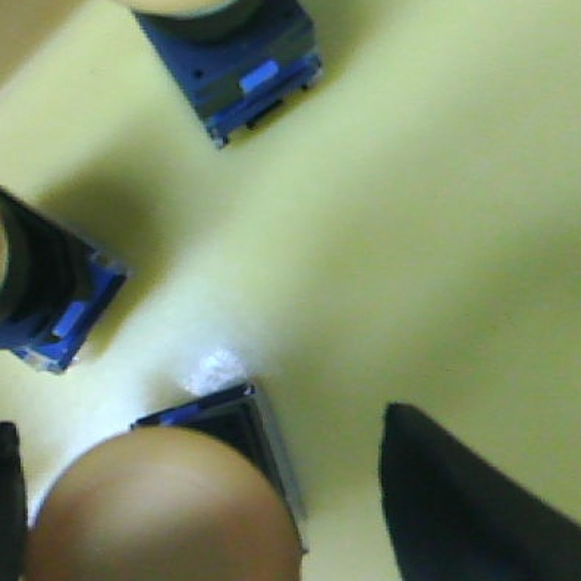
If the end effector travels 10 cm straight along where it's pointed, does it stop short of the yellow tray at [436, 235]? no
Measure the sideways offset of the yellow tray at [436, 235] from the jaws. 5.3 cm to the right
In the camera on the hand, the yellow tray at [436, 235] is how much up or down from the gripper center line? 2.0 cm up
